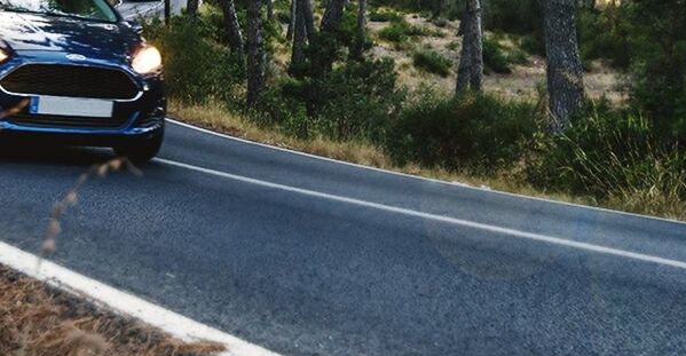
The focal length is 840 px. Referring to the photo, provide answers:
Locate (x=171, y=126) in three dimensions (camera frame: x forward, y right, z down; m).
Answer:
(12.70, -2.60, -0.78)

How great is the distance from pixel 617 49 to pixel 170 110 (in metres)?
7.96

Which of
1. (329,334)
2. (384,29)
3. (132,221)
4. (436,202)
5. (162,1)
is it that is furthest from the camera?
(162,1)

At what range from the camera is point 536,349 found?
3.37 metres

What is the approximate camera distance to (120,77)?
23.6 feet

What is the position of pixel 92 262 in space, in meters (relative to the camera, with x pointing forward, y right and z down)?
(4.18, -1.24, 0.42)

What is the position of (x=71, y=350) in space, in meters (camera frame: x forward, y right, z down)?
(2.75, -0.88, 0.56)

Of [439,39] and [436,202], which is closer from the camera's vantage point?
[436,202]

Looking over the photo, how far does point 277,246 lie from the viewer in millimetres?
4895

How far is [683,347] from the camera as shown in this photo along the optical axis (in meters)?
3.54

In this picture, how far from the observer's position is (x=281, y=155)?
34.6ft

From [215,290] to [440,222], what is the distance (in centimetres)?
271

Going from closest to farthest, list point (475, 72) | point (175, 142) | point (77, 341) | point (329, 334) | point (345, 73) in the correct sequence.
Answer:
point (77, 341)
point (329, 334)
point (175, 142)
point (345, 73)
point (475, 72)

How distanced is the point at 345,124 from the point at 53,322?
474 inches

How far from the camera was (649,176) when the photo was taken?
30.5 feet

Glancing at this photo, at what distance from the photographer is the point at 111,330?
306cm

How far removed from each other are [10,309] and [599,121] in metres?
8.65

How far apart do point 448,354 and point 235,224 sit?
250cm

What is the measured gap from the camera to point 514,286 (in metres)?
4.38

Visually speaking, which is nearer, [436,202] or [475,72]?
[436,202]

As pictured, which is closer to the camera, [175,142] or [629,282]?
[629,282]

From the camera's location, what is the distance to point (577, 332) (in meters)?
3.63

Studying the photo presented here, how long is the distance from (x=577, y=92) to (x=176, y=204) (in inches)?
371
